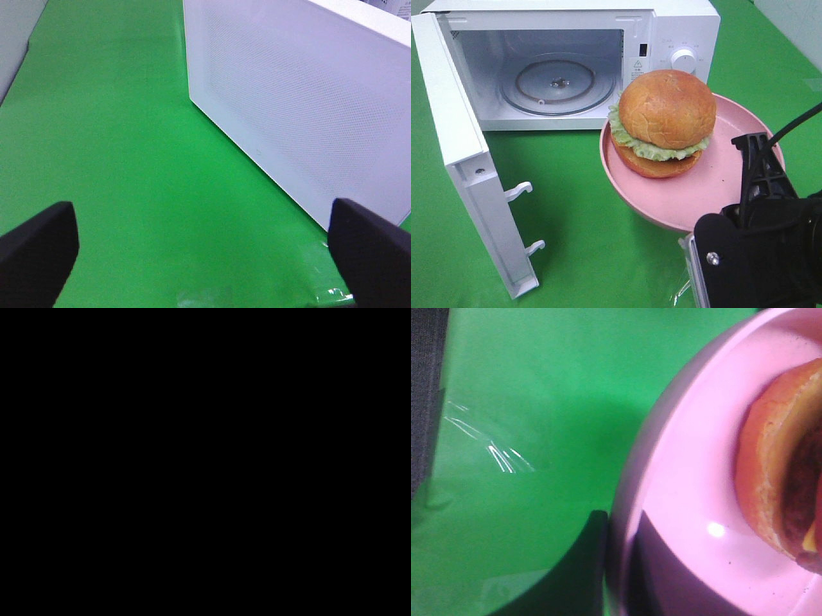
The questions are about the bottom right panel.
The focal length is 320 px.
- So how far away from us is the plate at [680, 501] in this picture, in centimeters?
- 13.1 centimeters, roughly.
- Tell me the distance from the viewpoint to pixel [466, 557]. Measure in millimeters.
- Its depth is about 236 millimeters.
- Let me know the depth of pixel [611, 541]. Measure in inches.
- Depth: 3.8 inches.
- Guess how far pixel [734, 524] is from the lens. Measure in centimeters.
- About 15.1 centimeters from the camera.
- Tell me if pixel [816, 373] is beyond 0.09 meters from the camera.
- Yes
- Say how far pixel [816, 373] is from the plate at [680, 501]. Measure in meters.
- The distance is about 0.075 meters.
